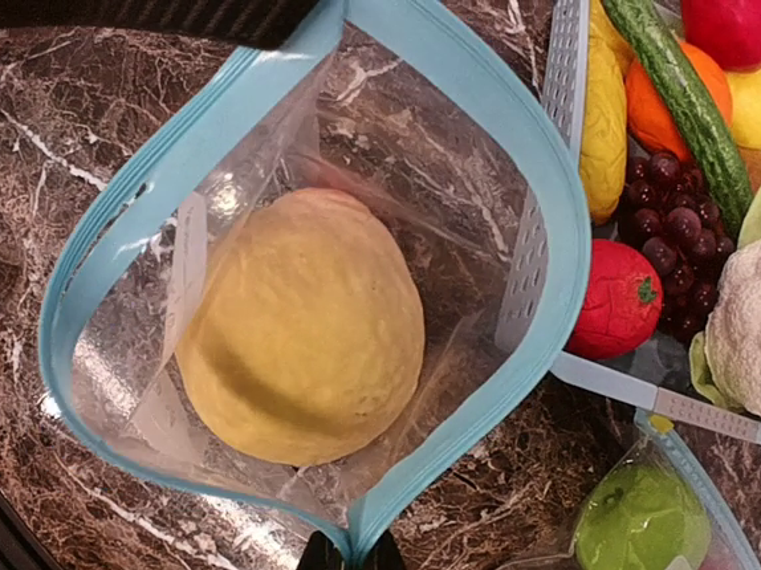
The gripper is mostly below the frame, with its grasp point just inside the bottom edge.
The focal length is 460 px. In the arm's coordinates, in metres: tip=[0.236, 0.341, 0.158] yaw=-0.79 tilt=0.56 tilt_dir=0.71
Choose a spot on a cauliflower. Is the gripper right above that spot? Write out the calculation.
Cauliflower: pixel (747, 325)
Going straight down, the gripper lands at: (351, 549)
Error right in the picture ≈ 0.188 m
Error up in the picture ≈ 0.055 m
Picture right, in the arm's axes = (cos(yaw), sin(yaw)) = (cos(-0.79), sin(-0.79)) = (0.704, -0.710)
Picture up, in the arm's axes = (-sin(yaw), cos(yaw)) = (0.710, 0.704)
Move = error right · picture right + error up · picture up = 0.188 · (0.704, -0.710) + 0.055 · (0.710, 0.704) = (0.171, -0.095) m
Goal = tip + move = (0.236, 0.341) + (0.171, -0.095) = (0.407, 0.246) m
Length of the move = √(0.171² + (-0.095)²) = 0.196 m
Lined up (within 0.02 m)? 0.196 ≥ 0.02, so no
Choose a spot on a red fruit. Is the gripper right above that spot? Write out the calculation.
Red fruit: pixel (619, 314)
Going straight down, the gripper lands at: (351, 549)
Error right in the picture ≈ 0.124 m
Error up in the picture ≈ 0.063 m
Picture right, in the arm's axes = (cos(yaw), sin(yaw)) = (cos(-0.79), sin(-0.79)) = (0.704, -0.710)
Picture up, in the arm's axes = (-sin(yaw), cos(yaw)) = (0.710, 0.704)
Move = error right · picture right + error up · picture up = 0.124 · (0.704, -0.710) + 0.063 · (0.710, 0.704) = (0.132, -0.044) m
Goal = tip + move = (0.236, 0.341) + (0.132, -0.044) = (0.368, 0.297) m
Length of the move = √(0.132² + (-0.044)²) = 0.139 m
Lined up (within 0.02 m)? 0.139 ≥ 0.02, so no
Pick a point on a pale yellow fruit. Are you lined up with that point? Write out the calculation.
Pale yellow fruit: pixel (301, 347)
Going straight down, the gripper lands at: (351, 549)
Error right in the picture ≈ -0.012 m
Error up in the picture ≈ 0.047 m
Picture right, in the arm's axes = (cos(yaw), sin(yaw)) = (cos(-0.79), sin(-0.79)) = (0.704, -0.710)
Picture up, in the arm's axes = (-sin(yaw), cos(yaw)) = (0.710, 0.704)
Move = error right · picture right + error up · picture up = -0.012 · (0.704, -0.710) + 0.047 · (0.710, 0.704) = (0.025, 0.042) m
Goal = tip + move = (0.236, 0.341) + (0.025, 0.042) = (0.261, 0.383) m
Length of the move = √(0.025² + 0.042²) = 0.049 m
Lined up (within 0.02 m)? 0.049 ≥ 0.02, so no
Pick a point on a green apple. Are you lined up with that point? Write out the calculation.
Green apple: pixel (643, 517)
Going straight down, the gripper lands at: (351, 549)
Error right in the picture ≈ 0.147 m
Error up in the picture ≈ -0.037 m, after correcting for the viewing angle (in raw pixels, the point is above the landing spot)
Picture right, in the arm's axes = (cos(yaw), sin(yaw)) = (cos(-0.79), sin(-0.79)) = (0.704, -0.710)
Picture up, in the arm's axes = (-sin(yaw), cos(yaw)) = (0.710, 0.704)
Move = error right · picture right + error up · picture up = 0.147 · (0.704, -0.710) + (-0.037) · (0.710, 0.704) = (0.077, -0.130) m
Goal = tip + move = (0.236, 0.341) + (0.077, -0.130) = (0.313, 0.211) m
Length of the move = √(0.077² + (-0.130)²) = 0.151 m
Lined up (within 0.02 m)? 0.151 ≥ 0.02, so no
